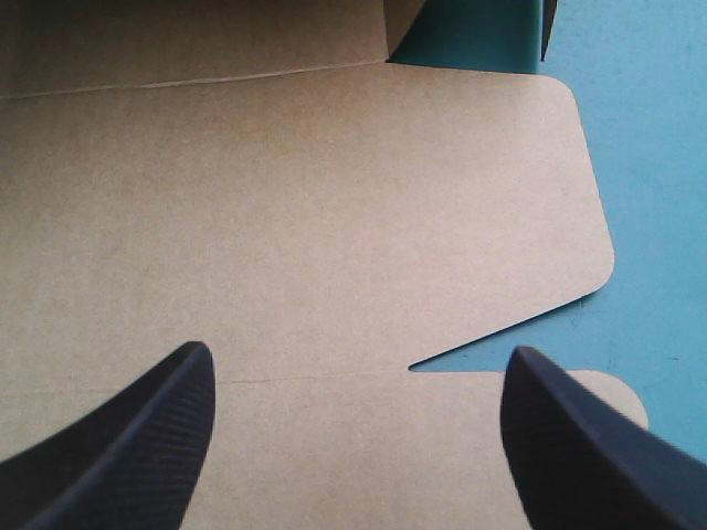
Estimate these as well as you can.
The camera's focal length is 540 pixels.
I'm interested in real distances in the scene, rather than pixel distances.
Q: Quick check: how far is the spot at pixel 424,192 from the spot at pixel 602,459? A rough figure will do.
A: 212 millimetres
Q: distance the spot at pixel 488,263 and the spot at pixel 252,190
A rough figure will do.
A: 128 millimetres
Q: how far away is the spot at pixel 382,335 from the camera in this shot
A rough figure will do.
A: 254 millimetres
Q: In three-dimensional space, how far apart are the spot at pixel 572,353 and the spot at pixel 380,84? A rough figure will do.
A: 177 millimetres
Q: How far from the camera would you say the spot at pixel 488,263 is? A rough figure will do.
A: 264 millimetres
